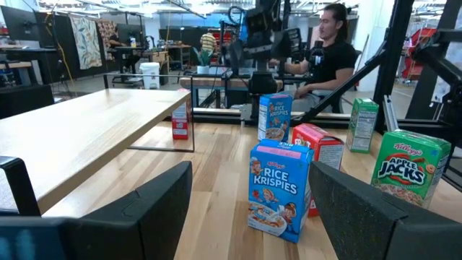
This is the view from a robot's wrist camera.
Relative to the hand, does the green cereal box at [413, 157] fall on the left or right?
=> Right
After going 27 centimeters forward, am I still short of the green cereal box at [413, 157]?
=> Nope
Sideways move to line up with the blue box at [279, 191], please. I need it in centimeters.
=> Right 4.9 centimeters
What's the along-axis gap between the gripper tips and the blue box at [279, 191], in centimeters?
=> 15.4 centimeters
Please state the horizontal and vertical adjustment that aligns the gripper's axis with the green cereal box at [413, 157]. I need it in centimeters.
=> Right 24.9 centimeters, down 9.3 centimeters
